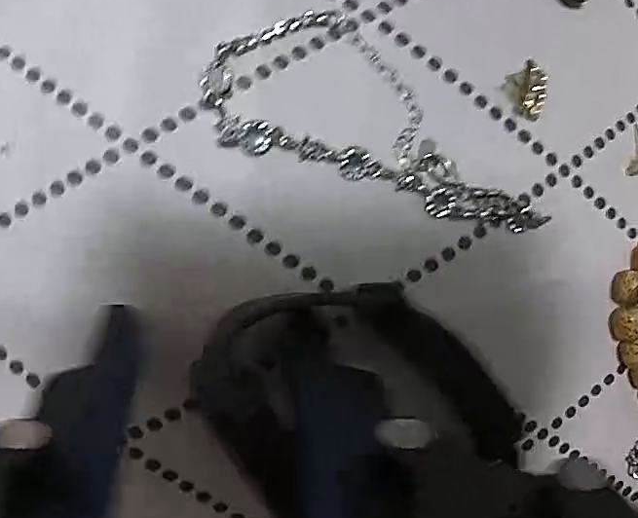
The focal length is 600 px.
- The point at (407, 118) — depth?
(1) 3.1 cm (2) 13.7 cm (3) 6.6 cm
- 2
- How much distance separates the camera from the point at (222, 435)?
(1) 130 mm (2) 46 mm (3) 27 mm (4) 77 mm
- 1
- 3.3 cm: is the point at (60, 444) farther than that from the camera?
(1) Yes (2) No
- 1
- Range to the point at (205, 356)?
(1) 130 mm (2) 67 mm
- 1
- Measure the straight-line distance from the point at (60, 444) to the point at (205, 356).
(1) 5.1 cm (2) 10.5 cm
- 1
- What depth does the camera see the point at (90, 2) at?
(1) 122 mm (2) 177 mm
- 1
